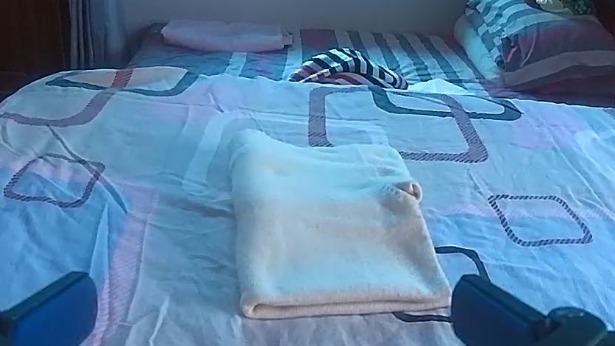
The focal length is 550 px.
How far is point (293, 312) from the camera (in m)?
0.43
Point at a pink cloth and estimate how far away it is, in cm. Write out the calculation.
Position in the image: (201, 35)
Opposite edges: (162, 34), (292, 40)
Span in the image = sqrt((292 - 162)**2 + (40 - 34)**2) = 130 px
Actual span ~ 50.4 cm
Distance = focal length * actual span / span in the image = 550 * 50.4 / 130 = 213.2 cm
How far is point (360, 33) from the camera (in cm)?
226.9
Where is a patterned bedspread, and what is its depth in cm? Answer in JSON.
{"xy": [613, 215], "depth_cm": 57.7}
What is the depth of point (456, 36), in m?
2.19
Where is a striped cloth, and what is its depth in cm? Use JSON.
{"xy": [340, 65], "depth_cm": 137.6}
